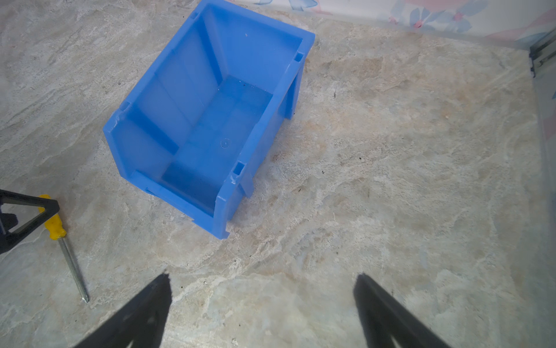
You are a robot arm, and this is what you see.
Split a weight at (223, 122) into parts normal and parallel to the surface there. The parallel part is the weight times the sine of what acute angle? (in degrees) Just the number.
1

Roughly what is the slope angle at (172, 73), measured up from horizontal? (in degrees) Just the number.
89

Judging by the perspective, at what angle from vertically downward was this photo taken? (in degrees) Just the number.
17

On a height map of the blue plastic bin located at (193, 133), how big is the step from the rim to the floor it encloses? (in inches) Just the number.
4.3

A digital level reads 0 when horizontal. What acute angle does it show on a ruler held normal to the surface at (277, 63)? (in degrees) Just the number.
4

